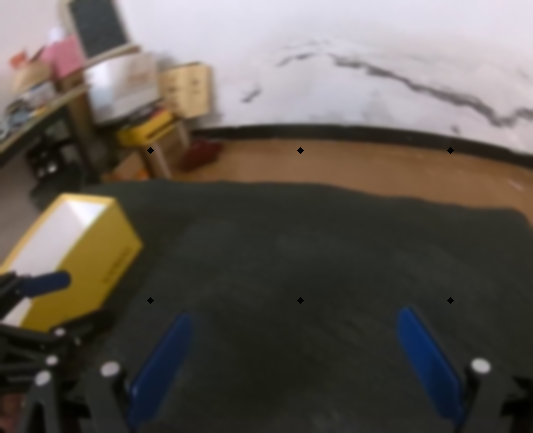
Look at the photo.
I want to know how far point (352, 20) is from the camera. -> 105.3 centimetres
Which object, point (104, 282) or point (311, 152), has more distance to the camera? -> point (311, 152)
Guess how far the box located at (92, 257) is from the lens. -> 33.9 centimetres
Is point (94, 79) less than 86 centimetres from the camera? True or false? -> false
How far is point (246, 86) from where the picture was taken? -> 151.4 centimetres
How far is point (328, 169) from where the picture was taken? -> 133.0 centimetres
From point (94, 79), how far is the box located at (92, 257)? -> 130.8 centimetres
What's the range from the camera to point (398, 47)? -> 106.0 centimetres
